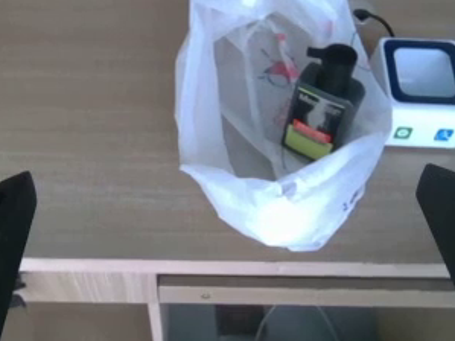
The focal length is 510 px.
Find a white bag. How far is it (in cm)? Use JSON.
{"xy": [267, 12], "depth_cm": 59.1}
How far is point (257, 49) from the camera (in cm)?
62.5
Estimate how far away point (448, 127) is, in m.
0.526
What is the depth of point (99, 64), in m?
0.619
